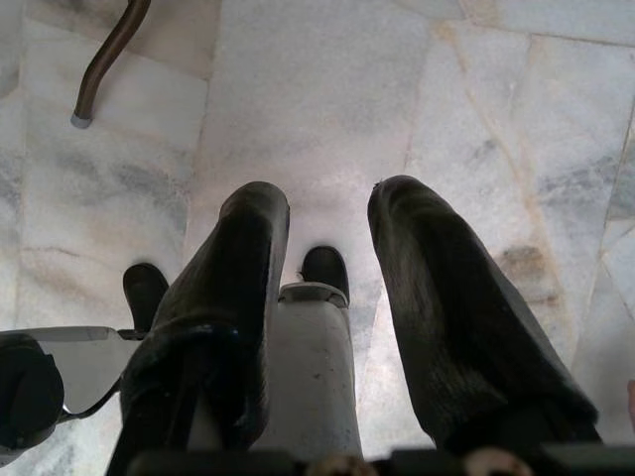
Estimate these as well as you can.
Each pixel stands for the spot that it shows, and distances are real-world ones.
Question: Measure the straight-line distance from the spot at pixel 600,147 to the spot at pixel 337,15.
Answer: It's about 0.455 m.

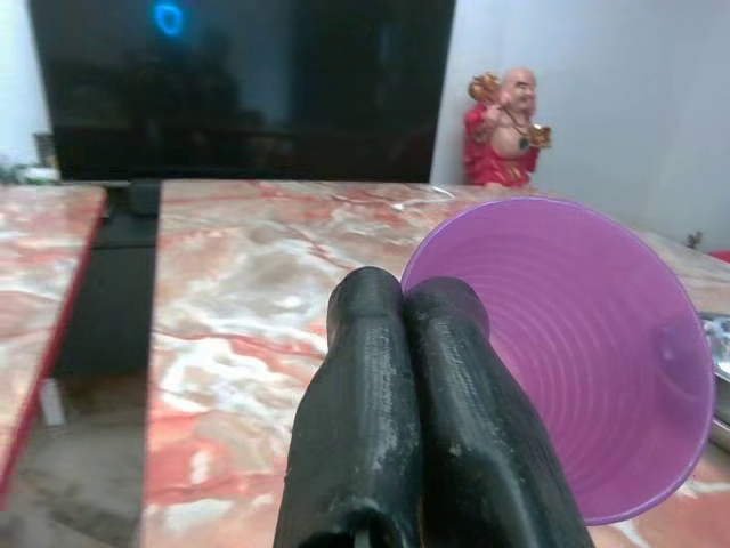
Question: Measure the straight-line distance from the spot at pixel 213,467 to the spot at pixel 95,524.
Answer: It's about 0.947 m.

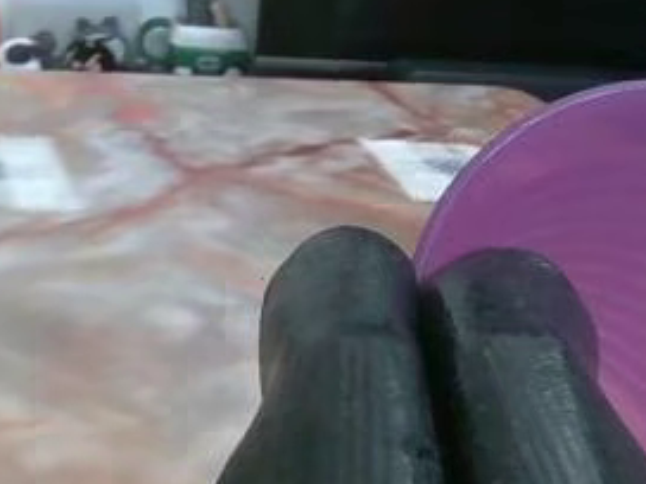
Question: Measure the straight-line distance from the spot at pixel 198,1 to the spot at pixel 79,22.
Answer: It's about 0.155 m.

